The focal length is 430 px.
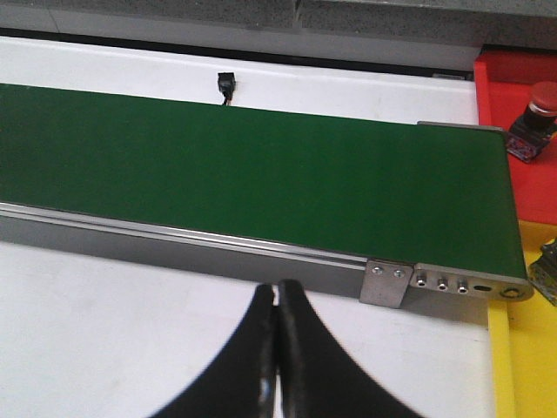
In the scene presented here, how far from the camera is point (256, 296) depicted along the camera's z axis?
0.103 metres

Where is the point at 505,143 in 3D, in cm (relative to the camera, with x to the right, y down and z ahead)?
(20.1, -4.9, 37.8)

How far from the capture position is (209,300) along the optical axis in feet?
1.230

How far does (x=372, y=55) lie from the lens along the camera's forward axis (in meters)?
0.545

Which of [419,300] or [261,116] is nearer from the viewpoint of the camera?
[419,300]

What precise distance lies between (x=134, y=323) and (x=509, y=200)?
322 millimetres

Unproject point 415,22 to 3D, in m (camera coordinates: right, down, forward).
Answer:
(0.157, -0.199, 0.486)

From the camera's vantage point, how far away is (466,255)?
1.019 feet

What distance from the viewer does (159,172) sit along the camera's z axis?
377 mm

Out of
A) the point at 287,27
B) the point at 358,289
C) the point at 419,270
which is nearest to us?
the point at 419,270

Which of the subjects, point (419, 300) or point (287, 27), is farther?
point (287, 27)

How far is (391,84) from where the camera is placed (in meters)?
0.540

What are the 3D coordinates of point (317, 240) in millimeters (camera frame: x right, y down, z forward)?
(31, 32, 325)

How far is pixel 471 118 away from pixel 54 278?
0.469 m

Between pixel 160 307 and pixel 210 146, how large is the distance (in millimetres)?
149

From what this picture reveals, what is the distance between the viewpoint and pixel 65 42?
638mm

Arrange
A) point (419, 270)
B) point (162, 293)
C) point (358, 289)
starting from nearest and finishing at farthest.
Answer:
point (419, 270) < point (358, 289) < point (162, 293)

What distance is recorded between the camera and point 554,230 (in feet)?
1.205

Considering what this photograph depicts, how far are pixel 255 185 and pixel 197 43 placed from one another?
0.323 meters

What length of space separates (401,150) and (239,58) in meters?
0.308

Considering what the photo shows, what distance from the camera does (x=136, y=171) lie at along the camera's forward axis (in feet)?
1.244

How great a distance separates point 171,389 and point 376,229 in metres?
0.200

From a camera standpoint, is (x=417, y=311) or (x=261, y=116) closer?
(x=417, y=311)
